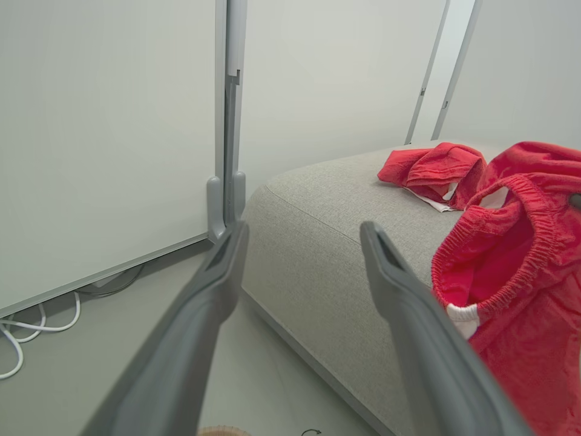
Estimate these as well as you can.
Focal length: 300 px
> What's the z-distance of the point at (x=420, y=68) from the camera in cm? Just the number.
119.9
> Tell me the distance from the viewpoint to the point at (x=77, y=186). I need it in cm. Just the number.
56.7
> whats closer to the camera the point at (x=227, y=18) or the point at (x=114, y=32)
point at (x=114, y=32)
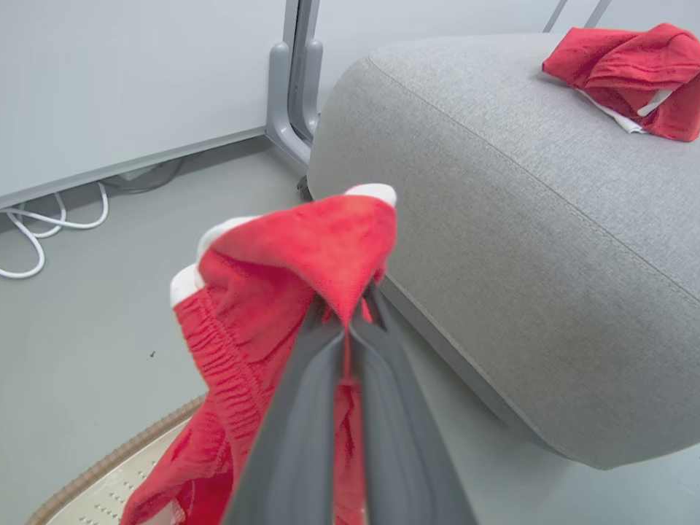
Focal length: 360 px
> What's the z-distance of the point at (x=327, y=360) from the camera in cm? Just the number.
7.0
> Tell me the distance from the viewpoint to the point at (x=48, y=203). I need it in cm. Just the number.
58.5
> whats closer to the camera the point at (x=327, y=271) or the point at (x=617, y=192)
point at (x=327, y=271)
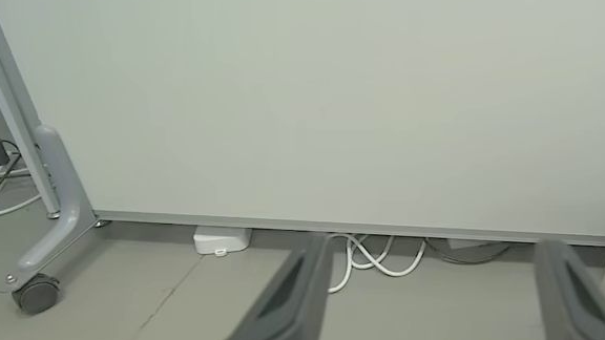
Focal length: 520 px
> What's the z-distance of the point at (x=163, y=20) from the camera in cm? Just the number.
79.2
> Tell me the distance from the viewpoint to the point at (x=425, y=32). I need it in cm. Just the number.
67.1
> whats closer to the camera the point at (x=505, y=304) or the point at (x=125, y=303)
point at (x=505, y=304)
